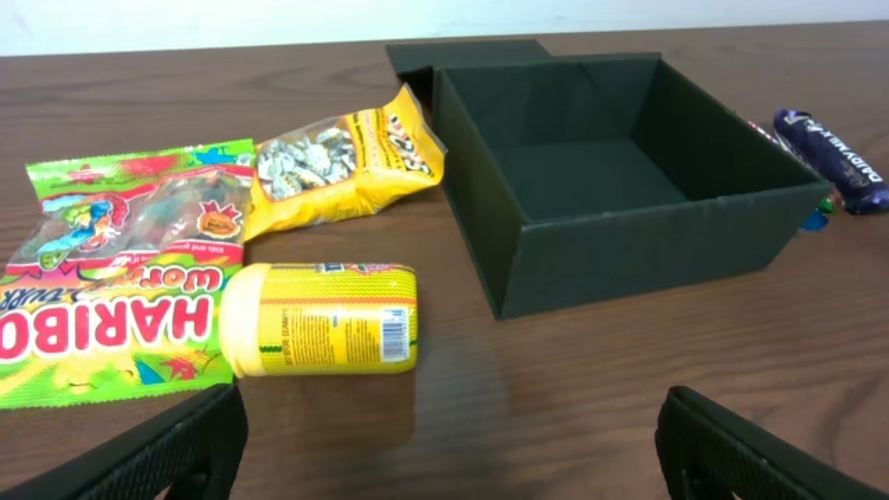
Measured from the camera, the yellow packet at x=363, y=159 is 32 centimeters away.
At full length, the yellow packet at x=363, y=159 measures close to 14 centimeters.
